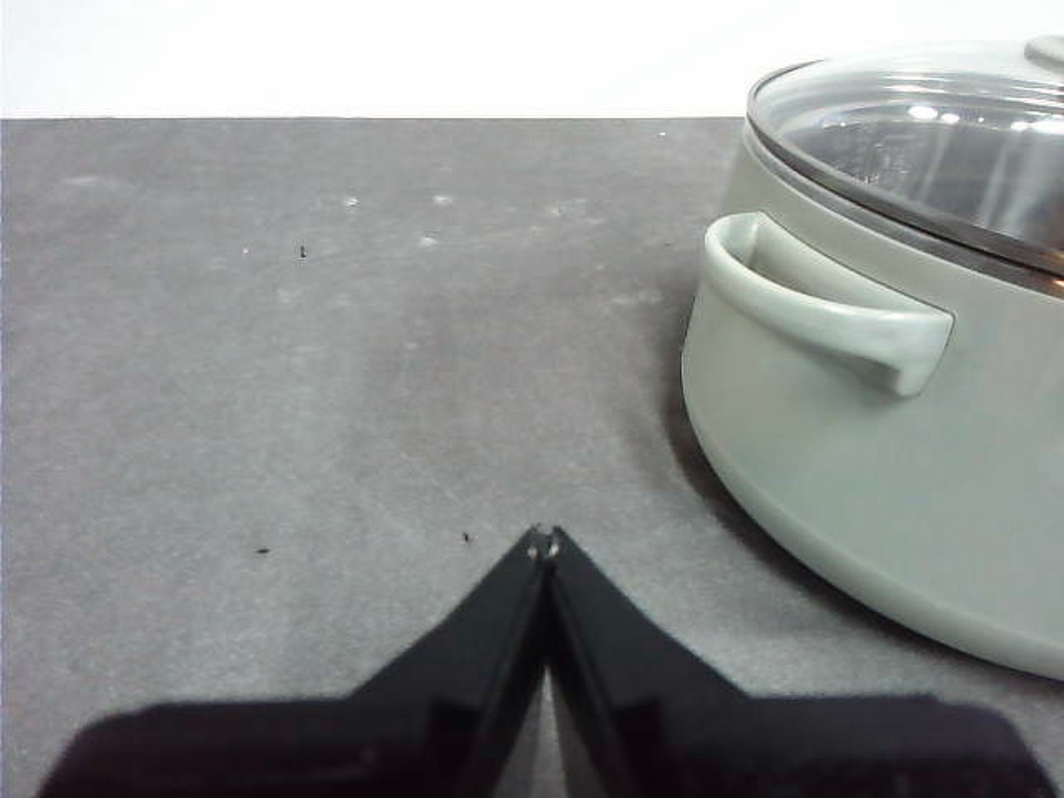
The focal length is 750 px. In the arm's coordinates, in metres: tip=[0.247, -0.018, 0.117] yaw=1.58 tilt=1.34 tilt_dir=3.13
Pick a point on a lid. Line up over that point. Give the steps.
Lid: pixel (931, 140)
Where the gripper would land: below the picture
Gap right in the picture ≈ 0.168 m
Gap up in the picture ≈ 0.239 m
Picture right, in the arm's axes = (cos(yaw), sin(yaw)) = (cos(1.58), sin(1.58)) = (-0.009, 1.000)
Picture up, in the arm's axes = (-sin(yaw), cos(yaw)) = (-1.000, -0.009)
Move = gap right × picture right + gap up × picture up = 0.168 × (-0.009, 1.000) + 0.239 × (-1.000, -0.009) = (-0.241, 0.166) m
Target = tip + move = (0.247, -0.018) + (-0.241, 0.166) = (0.006, 0.148) m
Length of the move = √((-0.241)² + 0.166²) = 0.293 m
Lined up before moving (within 0.02 m)? 0.293 ≥ 0.02, so no
